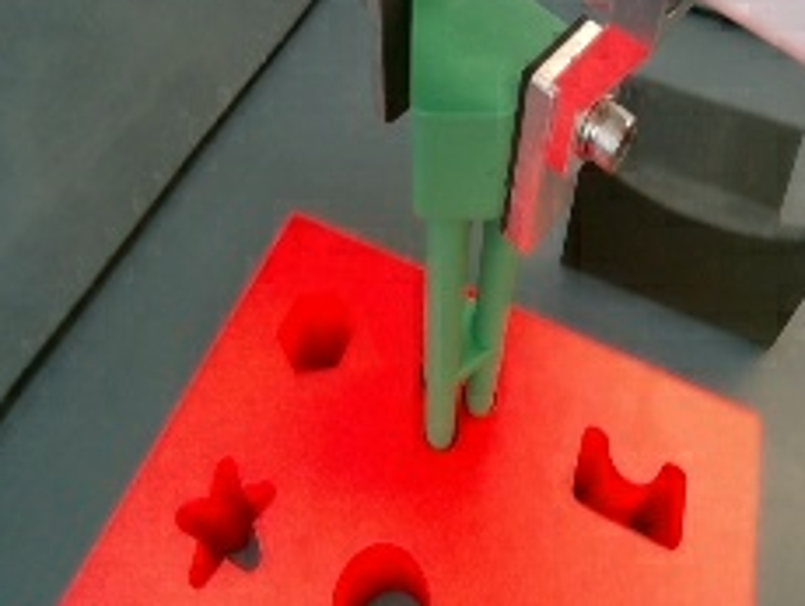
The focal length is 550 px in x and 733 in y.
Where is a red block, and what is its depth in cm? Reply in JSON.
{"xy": [554, 569], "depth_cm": 19.8}
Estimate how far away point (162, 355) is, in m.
0.302
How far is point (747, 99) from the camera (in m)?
0.391
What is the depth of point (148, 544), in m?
0.205
